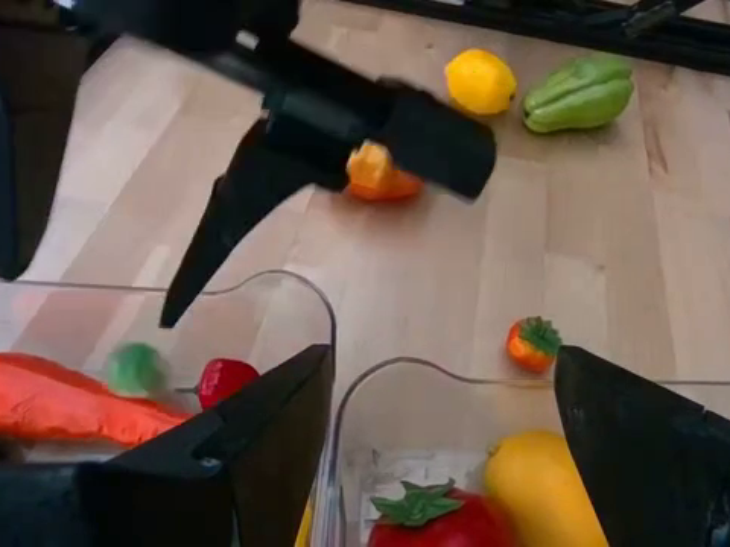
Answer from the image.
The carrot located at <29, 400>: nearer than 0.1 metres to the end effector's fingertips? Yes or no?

no

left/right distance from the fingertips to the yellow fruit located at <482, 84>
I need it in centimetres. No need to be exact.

6 centimetres right

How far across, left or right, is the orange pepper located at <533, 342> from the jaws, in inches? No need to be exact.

3 inches right

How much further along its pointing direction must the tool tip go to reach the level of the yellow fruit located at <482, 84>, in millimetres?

361 millimetres

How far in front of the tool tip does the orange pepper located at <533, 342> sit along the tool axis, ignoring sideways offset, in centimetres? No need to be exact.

18 centimetres

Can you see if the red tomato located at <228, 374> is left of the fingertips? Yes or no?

yes

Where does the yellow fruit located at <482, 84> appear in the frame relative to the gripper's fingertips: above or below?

above

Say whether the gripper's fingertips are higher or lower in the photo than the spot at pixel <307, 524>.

higher

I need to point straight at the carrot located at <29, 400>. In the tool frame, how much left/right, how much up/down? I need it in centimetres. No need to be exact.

20 centimetres left / 9 centimetres down

